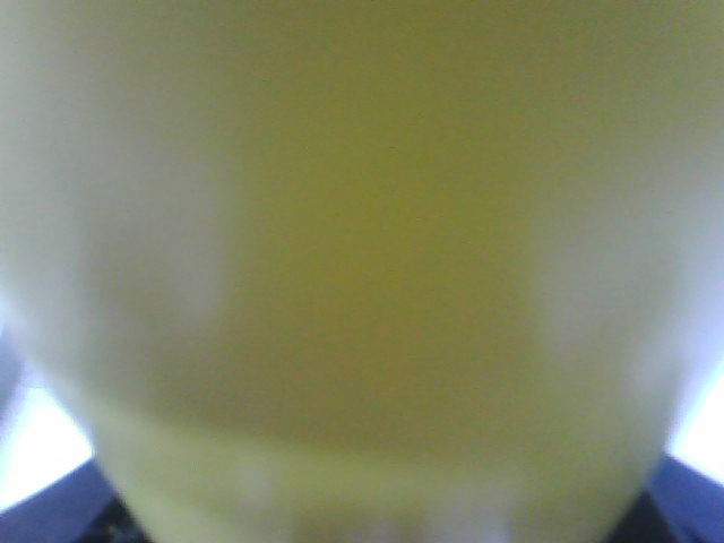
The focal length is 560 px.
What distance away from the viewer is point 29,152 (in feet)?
0.698

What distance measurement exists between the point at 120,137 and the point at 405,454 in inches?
6.03

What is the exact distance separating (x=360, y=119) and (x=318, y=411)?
0.091 metres

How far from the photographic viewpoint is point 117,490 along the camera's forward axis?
73 mm

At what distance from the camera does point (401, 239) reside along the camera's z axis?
0.591ft

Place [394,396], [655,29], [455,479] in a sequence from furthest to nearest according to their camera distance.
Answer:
[655,29] > [394,396] > [455,479]

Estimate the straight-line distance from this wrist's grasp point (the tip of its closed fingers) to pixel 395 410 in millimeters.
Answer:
32

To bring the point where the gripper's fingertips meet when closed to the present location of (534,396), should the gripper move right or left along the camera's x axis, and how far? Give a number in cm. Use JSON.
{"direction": "right", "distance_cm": 2.7}

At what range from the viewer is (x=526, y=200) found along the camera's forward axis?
181mm

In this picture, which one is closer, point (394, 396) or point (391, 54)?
point (394, 396)

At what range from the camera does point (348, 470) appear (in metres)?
0.124

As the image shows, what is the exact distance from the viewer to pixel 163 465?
79mm

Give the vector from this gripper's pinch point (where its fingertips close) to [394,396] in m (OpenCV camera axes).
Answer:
(0.007, 0.006, 0.036)

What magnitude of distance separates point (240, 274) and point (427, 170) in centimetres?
7.1

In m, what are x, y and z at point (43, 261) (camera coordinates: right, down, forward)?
(-0.128, 0.001, 0.228)

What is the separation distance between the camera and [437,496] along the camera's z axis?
11.4 cm

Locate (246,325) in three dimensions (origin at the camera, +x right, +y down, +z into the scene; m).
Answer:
(-0.037, 0.022, 0.184)

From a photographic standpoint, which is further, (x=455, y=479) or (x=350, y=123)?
(x=350, y=123)

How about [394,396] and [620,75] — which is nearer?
[394,396]

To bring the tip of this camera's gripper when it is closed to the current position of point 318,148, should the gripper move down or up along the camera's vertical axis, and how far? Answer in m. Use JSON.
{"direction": "up", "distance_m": 0.068}

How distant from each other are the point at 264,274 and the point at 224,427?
9.2cm

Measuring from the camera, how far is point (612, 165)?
0.182 metres

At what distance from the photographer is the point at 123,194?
20.5 cm

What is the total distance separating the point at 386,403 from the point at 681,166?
12.9cm

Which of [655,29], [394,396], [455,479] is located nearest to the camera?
[455,479]

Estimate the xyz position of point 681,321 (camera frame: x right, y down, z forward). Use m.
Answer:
(0.121, 0.024, 0.211)

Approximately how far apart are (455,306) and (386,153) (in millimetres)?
54
